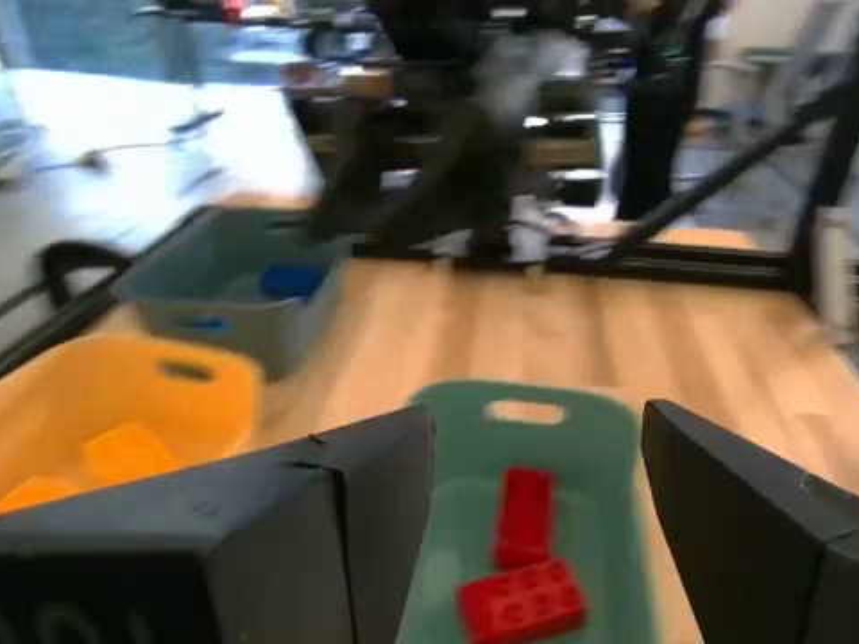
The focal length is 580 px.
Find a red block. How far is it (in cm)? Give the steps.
Position in the image: (525, 501)
Edge pixels: (498, 517), (552, 521)
Apparent span = √((552 - 498)² + (521 - 517)²) = 54 px
Physical span ≈ 3.2 cm
Distance = focal length · physical span / apparent span = 580 · 3.2 / 54 = 34.4 cm
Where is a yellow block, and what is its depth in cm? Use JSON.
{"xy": [127, 455], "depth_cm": 37.3}
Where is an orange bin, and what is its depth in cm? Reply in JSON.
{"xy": [127, 408], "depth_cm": 40.8}
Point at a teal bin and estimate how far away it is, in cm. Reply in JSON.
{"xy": [584, 448], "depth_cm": 37.8}
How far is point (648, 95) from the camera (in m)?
1.914
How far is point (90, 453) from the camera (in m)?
0.379
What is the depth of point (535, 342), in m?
0.565
